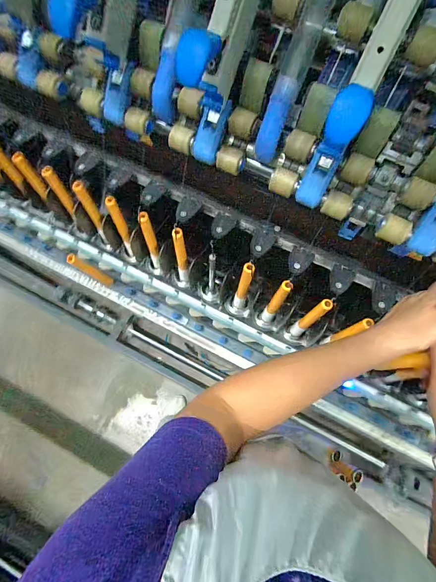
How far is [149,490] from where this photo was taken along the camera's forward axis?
248mm

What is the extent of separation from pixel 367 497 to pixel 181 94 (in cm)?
140.1

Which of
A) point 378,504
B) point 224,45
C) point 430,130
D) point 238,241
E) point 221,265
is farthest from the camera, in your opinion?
point 378,504

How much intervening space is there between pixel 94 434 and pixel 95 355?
32.3cm

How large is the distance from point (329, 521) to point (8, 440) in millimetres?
1500

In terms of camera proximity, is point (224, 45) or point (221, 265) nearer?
point (224, 45)

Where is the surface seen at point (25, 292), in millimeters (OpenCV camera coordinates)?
(-904, 8, 1414)

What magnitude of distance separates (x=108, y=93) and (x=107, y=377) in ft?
3.904

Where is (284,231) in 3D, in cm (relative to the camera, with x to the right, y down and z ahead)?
(11.2, -10.1, 50.7)

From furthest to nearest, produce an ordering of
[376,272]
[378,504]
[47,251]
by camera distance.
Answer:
[378,504]
[47,251]
[376,272]

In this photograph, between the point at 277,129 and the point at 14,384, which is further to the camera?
the point at 14,384

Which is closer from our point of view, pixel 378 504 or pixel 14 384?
pixel 378 504

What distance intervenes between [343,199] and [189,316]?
1.729 ft

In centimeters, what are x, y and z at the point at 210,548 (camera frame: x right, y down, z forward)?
(-0.5, 15.7, 18.4)

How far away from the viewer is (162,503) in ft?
0.802

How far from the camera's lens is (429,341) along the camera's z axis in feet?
1.086

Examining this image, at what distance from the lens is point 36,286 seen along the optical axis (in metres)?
1.364

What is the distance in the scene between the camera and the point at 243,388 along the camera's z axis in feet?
1.192

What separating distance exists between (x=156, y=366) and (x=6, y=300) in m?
0.795

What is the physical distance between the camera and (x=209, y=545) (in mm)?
185

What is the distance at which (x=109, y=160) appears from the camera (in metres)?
0.552

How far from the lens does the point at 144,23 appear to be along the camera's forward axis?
0.347 meters

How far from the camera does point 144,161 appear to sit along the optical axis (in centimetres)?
53.3
